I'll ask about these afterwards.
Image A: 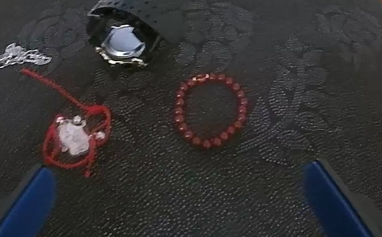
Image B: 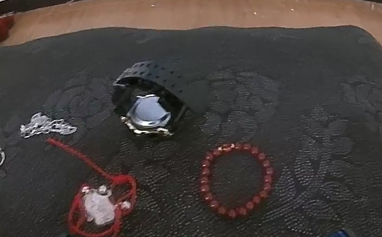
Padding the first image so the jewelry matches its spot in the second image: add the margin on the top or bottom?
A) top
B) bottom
A
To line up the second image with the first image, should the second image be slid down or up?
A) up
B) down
A
